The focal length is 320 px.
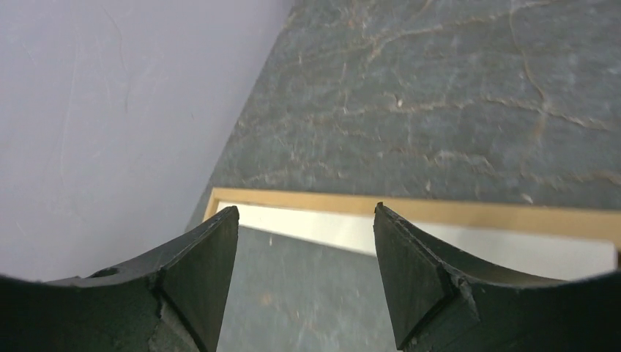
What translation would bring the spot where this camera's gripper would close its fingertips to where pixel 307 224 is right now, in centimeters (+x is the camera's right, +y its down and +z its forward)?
(0.0, 2.6, 14.1)

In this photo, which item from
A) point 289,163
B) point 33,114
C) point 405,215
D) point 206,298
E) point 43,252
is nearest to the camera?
point 206,298

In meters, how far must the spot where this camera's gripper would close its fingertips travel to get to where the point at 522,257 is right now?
0.111

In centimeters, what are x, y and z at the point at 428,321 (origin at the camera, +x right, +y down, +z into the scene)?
(3.1, 3.7, 8.1)

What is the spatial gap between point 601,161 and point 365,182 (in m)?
0.144

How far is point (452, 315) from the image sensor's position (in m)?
0.068

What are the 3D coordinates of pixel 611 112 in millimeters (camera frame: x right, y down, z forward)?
(148, -32, 154)

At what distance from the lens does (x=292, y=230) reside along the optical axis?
30.5 cm

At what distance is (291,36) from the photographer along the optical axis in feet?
1.491

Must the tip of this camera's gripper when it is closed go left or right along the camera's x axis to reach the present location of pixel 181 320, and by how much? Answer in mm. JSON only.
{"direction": "left", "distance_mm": 32}

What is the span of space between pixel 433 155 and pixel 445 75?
0.210ft

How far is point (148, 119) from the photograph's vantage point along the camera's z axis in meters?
0.512

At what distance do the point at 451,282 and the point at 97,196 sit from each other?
584mm

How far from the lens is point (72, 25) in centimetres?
42.6

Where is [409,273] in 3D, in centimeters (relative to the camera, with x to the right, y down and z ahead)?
(3.1, 2.9, 9.6)

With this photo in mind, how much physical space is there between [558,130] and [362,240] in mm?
136

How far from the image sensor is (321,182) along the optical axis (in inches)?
11.87

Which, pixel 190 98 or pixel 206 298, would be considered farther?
pixel 190 98

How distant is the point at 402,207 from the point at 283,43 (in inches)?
13.80

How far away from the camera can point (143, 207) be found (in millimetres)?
556

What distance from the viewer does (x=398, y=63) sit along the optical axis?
0.899ft

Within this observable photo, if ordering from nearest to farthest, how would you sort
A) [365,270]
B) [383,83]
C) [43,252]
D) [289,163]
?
[365,270], [383,83], [289,163], [43,252]

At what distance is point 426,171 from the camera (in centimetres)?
22.0

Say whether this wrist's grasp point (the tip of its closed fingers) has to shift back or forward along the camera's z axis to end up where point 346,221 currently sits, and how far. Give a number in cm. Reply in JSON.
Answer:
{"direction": "forward", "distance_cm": 10.1}

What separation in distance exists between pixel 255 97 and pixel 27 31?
0.983ft

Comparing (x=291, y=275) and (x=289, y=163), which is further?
(x=289, y=163)

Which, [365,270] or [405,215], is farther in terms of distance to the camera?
[365,270]
